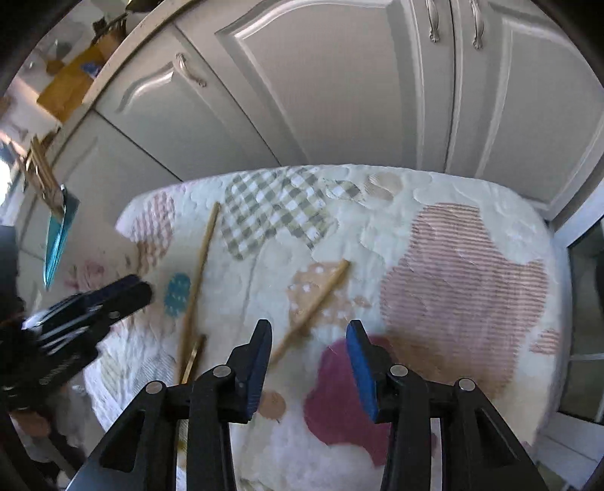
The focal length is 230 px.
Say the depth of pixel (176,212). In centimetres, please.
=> 24.0 centimetres, roughly.
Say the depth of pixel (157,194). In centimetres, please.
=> 27.8 centimetres, roughly.
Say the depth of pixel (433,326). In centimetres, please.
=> 11.9 centimetres, roughly.
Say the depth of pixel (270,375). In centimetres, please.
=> 14.5 centimetres, roughly.
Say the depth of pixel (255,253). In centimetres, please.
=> 17.9 centimetres, roughly.
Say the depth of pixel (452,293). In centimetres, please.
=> 12.0 centimetres, roughly.
